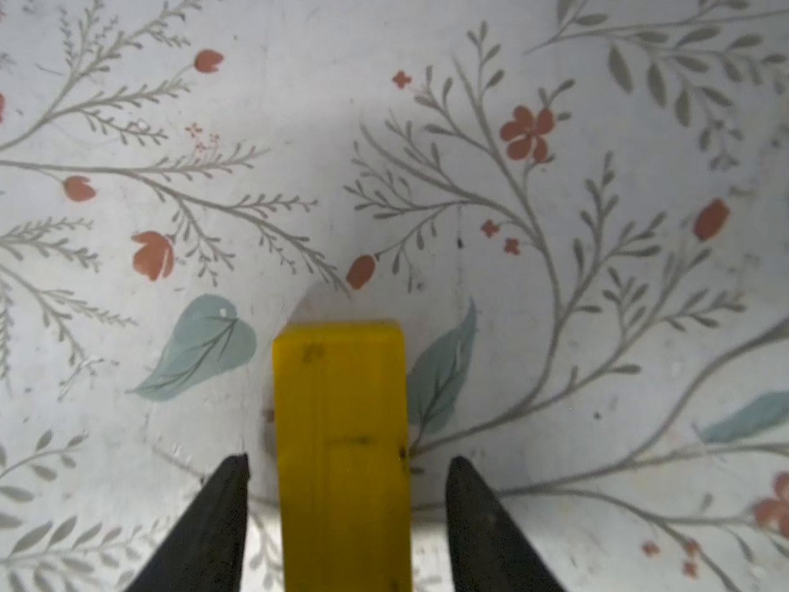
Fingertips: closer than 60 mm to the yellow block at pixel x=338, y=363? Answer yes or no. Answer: Yes
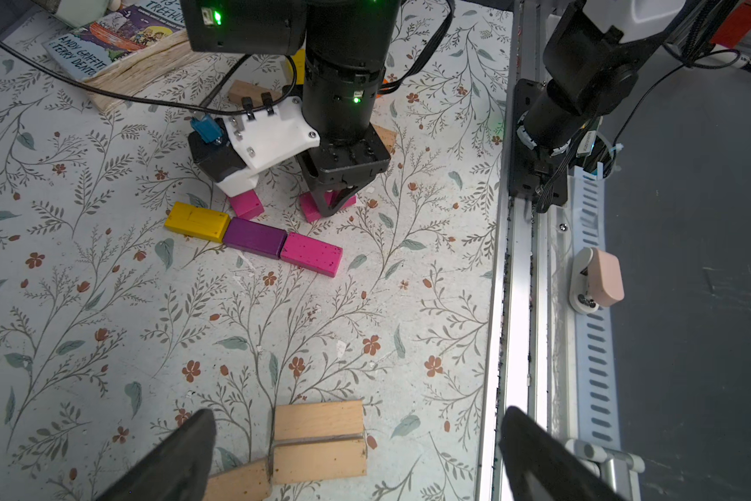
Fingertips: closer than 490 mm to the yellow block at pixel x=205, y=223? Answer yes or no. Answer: Yes
